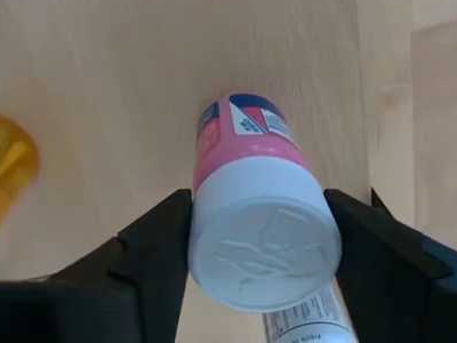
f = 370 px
I'm curious how wide the white cap @ <258, 206> is. Roughly is fine. Reply in plain English.
I'd put it at 3 cm.

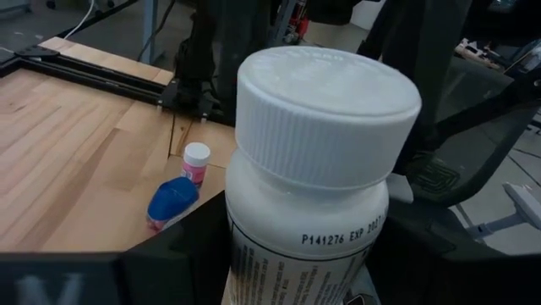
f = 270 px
I'm curious how wide the cap @ <325, 127> is. Roughly is fine. Reply in plain English.
I'd put it at 4 cm.

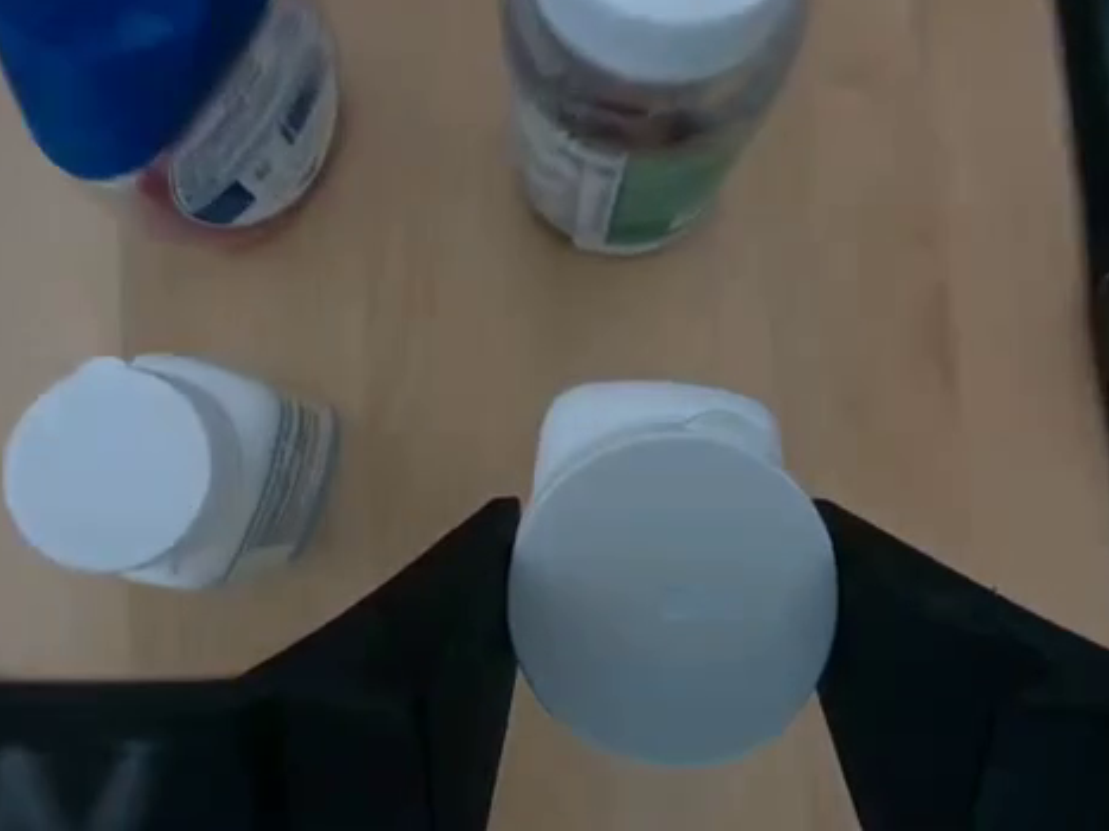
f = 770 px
I'm curious how wide the white-capped bottle @ <668, 599> is. Roughly is fine. Reply in plain English.
I'd put it at 4 cm.

